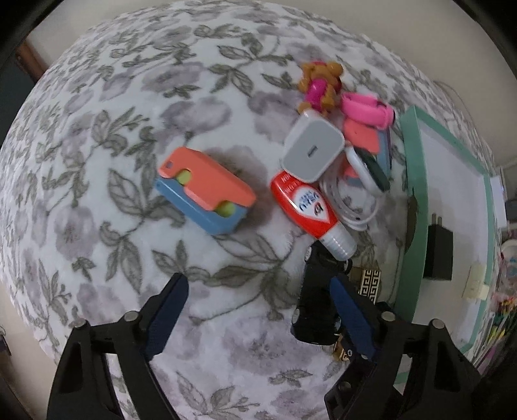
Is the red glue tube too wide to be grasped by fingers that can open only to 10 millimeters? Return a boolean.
True
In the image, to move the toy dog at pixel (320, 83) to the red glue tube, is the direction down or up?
Down
